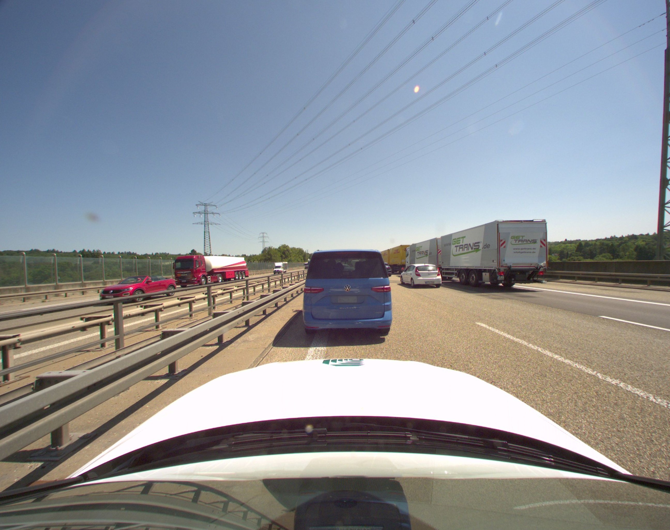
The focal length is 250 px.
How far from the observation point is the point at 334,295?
4852 millimetres

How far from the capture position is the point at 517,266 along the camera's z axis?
42.2 feet

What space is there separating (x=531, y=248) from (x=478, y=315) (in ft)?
27.4

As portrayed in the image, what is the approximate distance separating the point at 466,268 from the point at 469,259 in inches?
34.2

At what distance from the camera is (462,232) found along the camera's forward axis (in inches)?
659

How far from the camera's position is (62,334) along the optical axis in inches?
169

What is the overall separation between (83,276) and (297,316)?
2708 cm

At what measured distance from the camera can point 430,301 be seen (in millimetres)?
9969

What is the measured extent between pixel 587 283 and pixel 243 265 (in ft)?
124

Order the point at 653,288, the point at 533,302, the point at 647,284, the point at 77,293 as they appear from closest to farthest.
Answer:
the point at 533,302
the point at 653,288
the point at 647,284
the point at 77,293

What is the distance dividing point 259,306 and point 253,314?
14.6 inches

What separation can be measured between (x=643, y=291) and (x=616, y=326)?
32.8 ft

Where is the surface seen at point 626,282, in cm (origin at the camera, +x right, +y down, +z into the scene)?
(1691, 109, 1477)

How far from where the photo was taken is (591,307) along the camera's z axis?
813 cm

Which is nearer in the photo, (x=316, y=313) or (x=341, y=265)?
(x=316, y=313)

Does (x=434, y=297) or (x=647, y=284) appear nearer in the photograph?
(x=434, y=297)

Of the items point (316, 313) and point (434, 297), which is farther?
point (434, 297)

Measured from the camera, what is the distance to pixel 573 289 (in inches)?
527

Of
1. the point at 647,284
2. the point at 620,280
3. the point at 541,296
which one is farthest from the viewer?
the point at 620,280

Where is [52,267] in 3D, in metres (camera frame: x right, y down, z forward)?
(-23.84, 0.29, 20.82)

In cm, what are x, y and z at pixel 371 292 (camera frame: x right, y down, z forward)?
(62, 56, 489)

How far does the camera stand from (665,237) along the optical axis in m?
29.2

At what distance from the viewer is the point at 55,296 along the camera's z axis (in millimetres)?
20569
